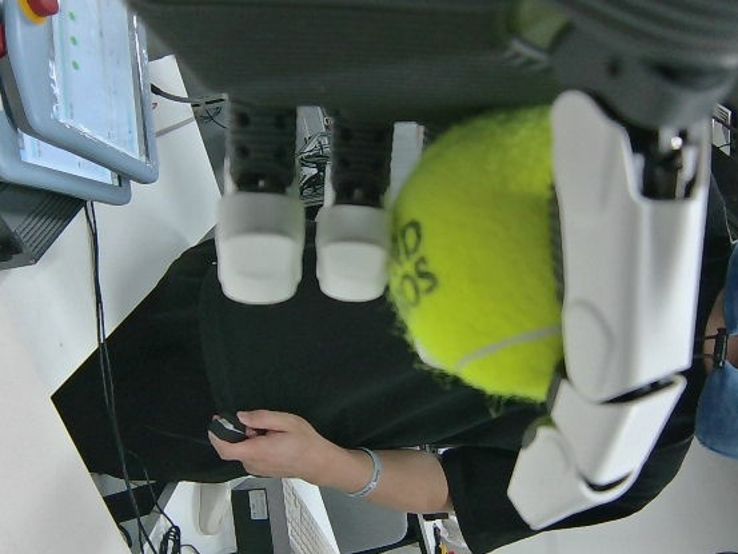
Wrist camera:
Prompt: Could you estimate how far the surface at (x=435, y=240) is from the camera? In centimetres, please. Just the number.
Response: 11.5

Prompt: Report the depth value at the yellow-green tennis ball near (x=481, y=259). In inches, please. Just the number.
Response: 4.4

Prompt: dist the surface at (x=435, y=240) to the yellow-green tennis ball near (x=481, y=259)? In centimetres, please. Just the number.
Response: 0.9

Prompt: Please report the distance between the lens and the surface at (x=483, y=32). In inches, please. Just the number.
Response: 3.1

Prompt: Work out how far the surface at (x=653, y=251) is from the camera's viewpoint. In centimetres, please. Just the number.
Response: 8.0

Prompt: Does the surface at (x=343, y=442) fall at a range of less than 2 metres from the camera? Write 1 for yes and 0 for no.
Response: 1

